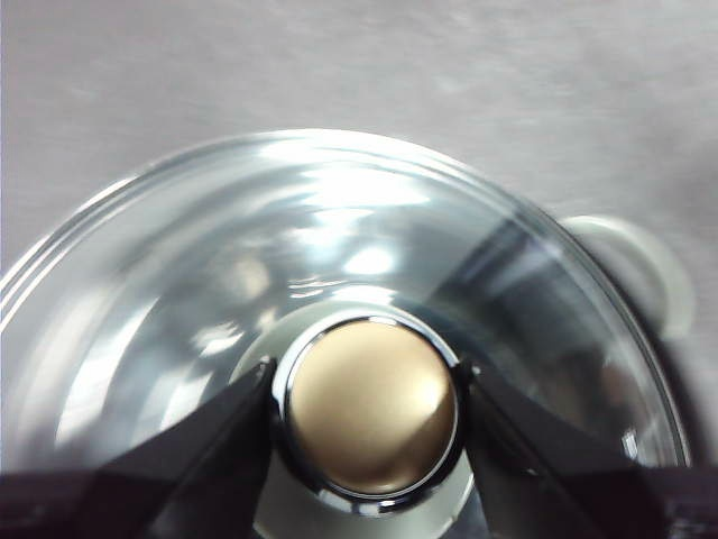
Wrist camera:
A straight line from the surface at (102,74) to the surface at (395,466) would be 432 mm long.
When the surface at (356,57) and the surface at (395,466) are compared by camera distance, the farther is the surface at (356,57).
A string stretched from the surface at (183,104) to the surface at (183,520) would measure 401 mm.
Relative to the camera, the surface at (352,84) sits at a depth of 437 mm.
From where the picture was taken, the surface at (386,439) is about 98 mm away.
